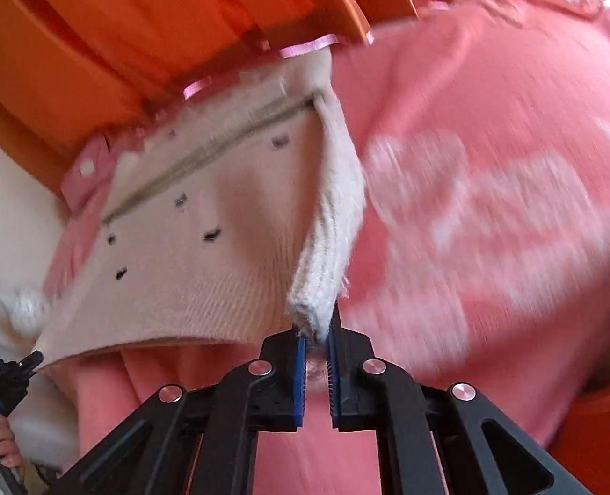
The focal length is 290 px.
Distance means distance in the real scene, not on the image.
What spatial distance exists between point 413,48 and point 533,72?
0.184m

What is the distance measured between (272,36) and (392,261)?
1.812 feet

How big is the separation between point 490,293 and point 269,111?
25.9 cm

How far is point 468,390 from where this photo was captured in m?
0.063

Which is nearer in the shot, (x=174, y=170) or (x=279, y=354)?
(x=279, y=354)

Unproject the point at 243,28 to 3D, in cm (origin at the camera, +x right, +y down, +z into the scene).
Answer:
(-14.2, -48.3, 49.0)

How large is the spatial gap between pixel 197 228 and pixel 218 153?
0.336 feet

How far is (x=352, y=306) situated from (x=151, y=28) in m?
0.683

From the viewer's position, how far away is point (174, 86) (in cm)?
59.6

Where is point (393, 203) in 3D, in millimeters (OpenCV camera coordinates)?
(69, -34, 214)

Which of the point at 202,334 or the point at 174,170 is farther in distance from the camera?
the point at 174,170

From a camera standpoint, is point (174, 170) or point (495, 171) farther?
point (174, 170)

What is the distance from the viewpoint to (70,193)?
599 mm

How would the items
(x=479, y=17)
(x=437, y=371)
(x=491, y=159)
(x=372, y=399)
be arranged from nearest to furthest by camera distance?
(x=372, y=399) → (x=437, y=371) → (x=491, y=159) → (x=479, y=17)

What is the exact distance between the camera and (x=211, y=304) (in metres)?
0.176

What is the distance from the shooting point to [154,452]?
4.7cm

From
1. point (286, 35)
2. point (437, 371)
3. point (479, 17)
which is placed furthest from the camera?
point (286, 35)

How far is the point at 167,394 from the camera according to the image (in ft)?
0.216

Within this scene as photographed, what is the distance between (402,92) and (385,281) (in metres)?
0.230

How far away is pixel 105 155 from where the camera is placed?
1.968ft

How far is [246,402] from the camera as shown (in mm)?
65

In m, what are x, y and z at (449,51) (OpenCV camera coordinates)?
(0.199, -0.270, 0.293)

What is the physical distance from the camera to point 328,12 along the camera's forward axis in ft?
1.301
